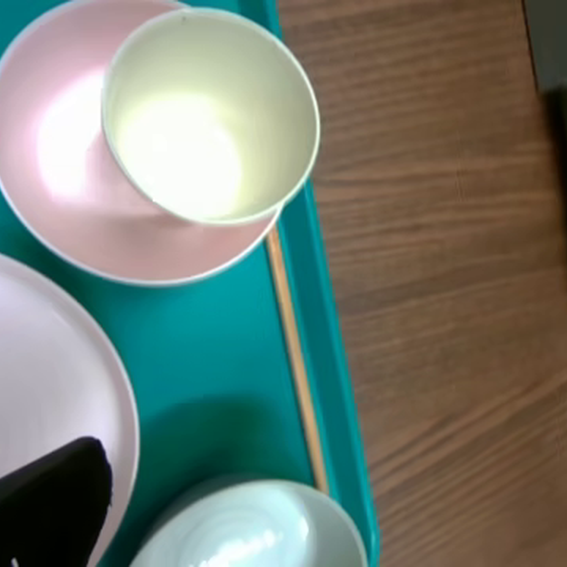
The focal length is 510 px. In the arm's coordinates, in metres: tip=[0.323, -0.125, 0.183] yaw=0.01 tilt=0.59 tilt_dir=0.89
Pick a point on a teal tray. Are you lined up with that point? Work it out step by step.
Teal tray: at (194, 333)
Spot straight below the gripper: (212, 344)
Error right in the picture ≈ -0.009 m
Error up in the picture ≈ 0.006 m
Picture right, in the arm's axes = (cos(yaw), sin(yaw)) = (cos(0.01), sin(0.01)) = (1.000, 0.010)
Picture up, in the arm's axes = (-sin(yaw), cos(yaw)) = (-0.010, 1.000)
Move = error right × picture right + error up × picture up = -0.009 × (1.000, 0.010) + 0.006 × (-0.010, 1.000) = (-0.009, 0.006) m
Goal = tip + move = (0.323, -0.125) + (-0.009, 0.006) = (0.314, -0.119) m
Length of the move = √((-0.009)² + 0.006²) = 0.011 m
Lined up (within 0.02 m)? 0.011 < 0.02, so yes
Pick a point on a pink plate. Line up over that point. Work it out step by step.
Pink plate: at (79, 205)
Spot straight below the gripper: (212, 344)
Error right in the picture ≈ -0.061 m
Error up in the picture ≈ 0.067 m
Picture right, in the arm's axes = (cos(yaw), sin(yaw)) = (cos(0.01), sin(0.01)) = (1.000, 0.010)
Picture up, in the arm's axes = (-sin(yaw), cos(yaw)) = (-0.010, 1.000)
Move = error right × picture right + error up × picture up = -0.061 × (1.000, 0.010) + 0.067 × (-0.010, 1.000) = (-0.062, 0.066) m
Goal = tip + move = (0.323, -0.125) + (-0.062, 0.066) = (0.261, -0.059) m
Length of the move = √((-0.062)² + 0.066²) = 0.091 m
Already lined up (within 0.02 m)? 0.091 ≥ 0.02, so no
